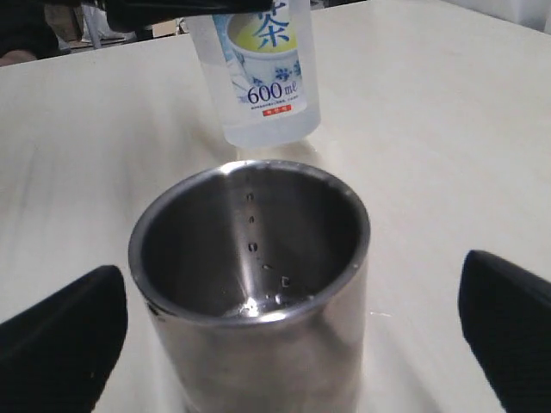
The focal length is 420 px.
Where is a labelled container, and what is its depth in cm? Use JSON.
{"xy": [263, 77], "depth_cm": 22.7}
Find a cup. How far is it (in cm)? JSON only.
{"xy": [250, 293], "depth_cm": 18.3}
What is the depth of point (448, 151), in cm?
29.8
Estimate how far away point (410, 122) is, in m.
0.334
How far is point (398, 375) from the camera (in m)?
0.173
